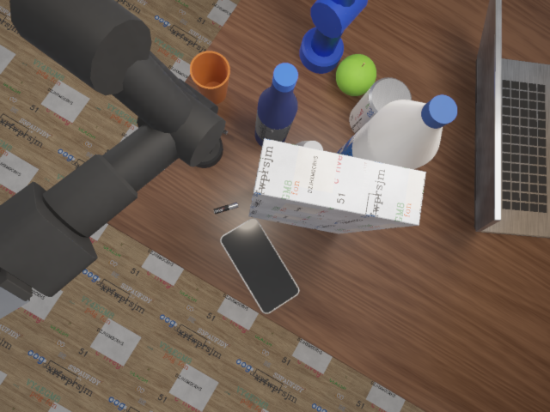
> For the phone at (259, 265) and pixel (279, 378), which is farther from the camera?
Pixel (279, 378).
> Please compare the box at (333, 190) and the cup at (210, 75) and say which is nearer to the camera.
The box.
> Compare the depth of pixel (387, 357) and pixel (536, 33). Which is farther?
Pixel (536, 33).
